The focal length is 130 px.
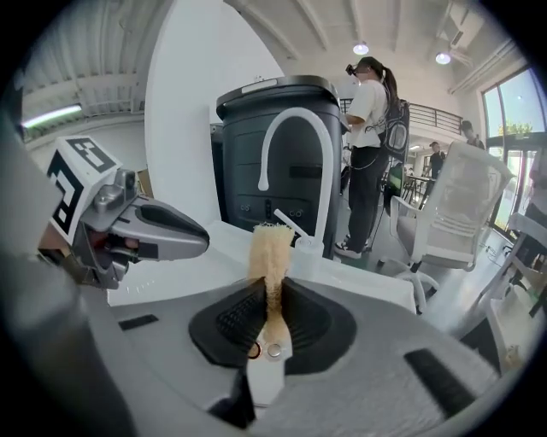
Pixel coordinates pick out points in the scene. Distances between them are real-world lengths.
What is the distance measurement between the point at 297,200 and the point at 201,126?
0.500 metres

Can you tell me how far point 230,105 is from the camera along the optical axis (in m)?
0.416

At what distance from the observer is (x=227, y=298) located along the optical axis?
6.5 centimetres

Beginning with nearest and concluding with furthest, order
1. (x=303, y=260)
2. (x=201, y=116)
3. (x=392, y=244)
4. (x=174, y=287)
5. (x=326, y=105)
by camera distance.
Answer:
(x=303, y=260), (x=174, y=287), (x=326, y=105), (x=201, y=116), (x=392, y=244)

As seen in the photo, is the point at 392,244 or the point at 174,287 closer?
the point at 174,287

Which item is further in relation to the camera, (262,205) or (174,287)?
(262,205)

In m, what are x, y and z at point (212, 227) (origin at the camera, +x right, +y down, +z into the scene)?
(-0.278, 0.060, 0.521)

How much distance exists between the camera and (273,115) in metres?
0.407

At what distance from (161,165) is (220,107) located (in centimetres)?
32.8

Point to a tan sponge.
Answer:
[270,248]

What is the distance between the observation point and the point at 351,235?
1022 mm

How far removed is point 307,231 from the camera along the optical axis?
526 millimetres

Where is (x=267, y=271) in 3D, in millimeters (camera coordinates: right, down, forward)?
(-7, 47, 98)

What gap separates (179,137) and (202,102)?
19.0 centimetres

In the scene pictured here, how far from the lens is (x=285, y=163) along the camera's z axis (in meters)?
0.459

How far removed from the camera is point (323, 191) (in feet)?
0.624

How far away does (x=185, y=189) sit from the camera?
439mm

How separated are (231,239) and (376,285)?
18.20 inches
